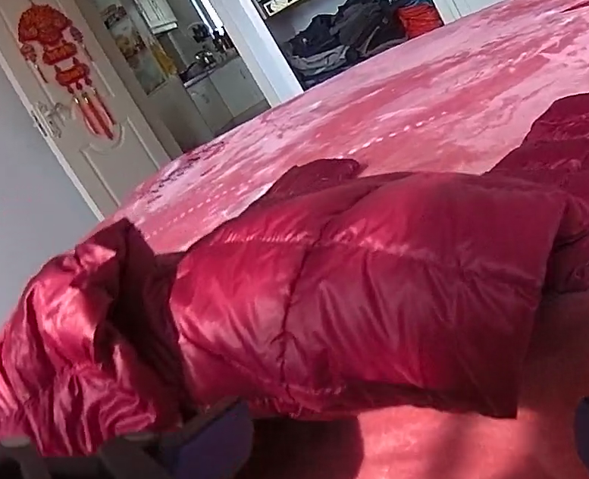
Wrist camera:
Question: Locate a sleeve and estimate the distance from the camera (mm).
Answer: column 358, row 302, 181 millimeters

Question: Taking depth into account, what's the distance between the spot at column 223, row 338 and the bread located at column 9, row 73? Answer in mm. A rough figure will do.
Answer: Not in frame

